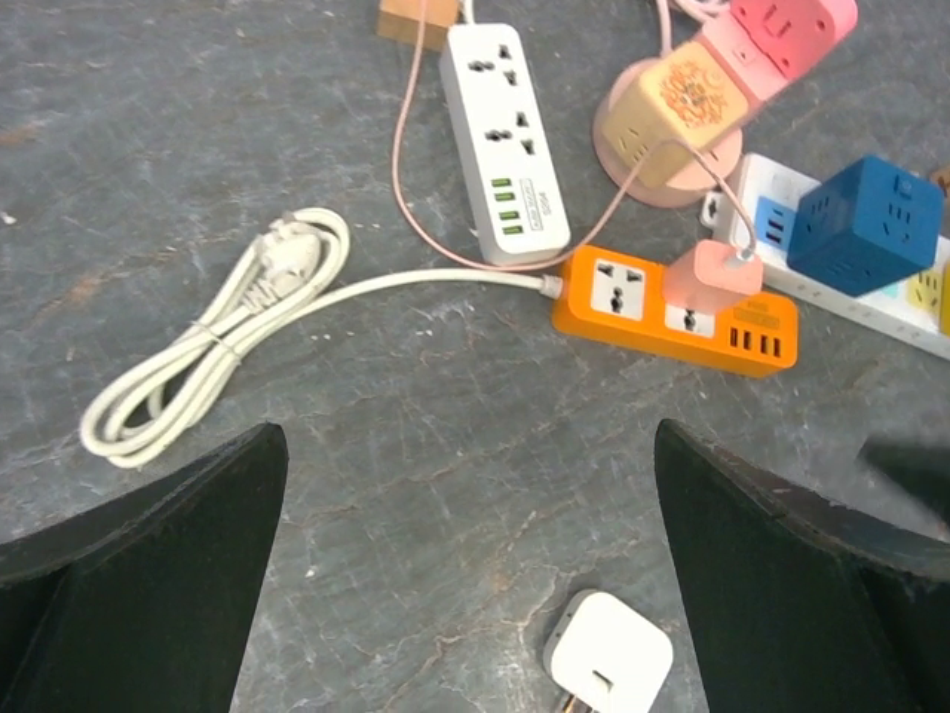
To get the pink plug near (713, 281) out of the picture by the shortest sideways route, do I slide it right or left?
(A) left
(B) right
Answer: (B) right
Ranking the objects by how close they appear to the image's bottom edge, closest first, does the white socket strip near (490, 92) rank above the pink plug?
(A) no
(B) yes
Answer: (A) no
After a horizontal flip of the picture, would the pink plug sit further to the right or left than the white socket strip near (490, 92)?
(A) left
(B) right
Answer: (A) left
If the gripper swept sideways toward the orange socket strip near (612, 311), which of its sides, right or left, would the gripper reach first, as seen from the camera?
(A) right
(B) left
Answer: (B) left
